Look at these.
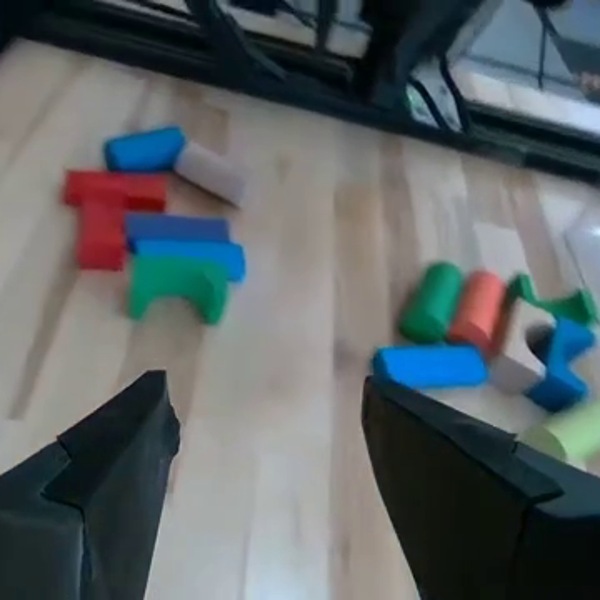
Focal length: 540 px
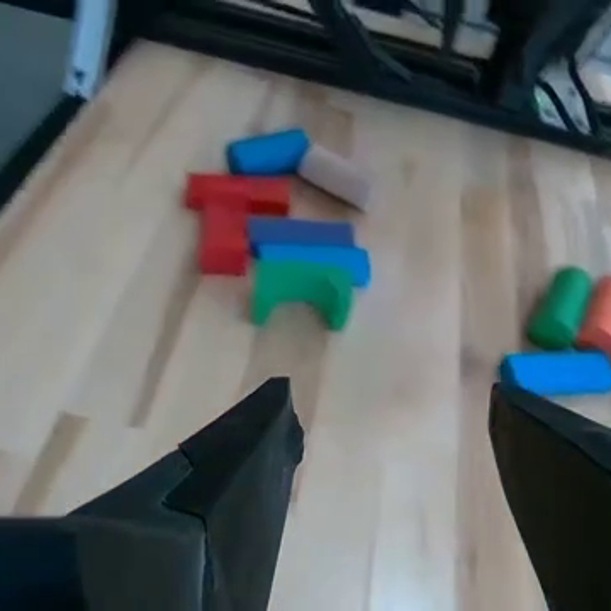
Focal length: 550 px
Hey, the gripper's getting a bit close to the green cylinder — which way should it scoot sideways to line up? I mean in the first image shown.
Right.
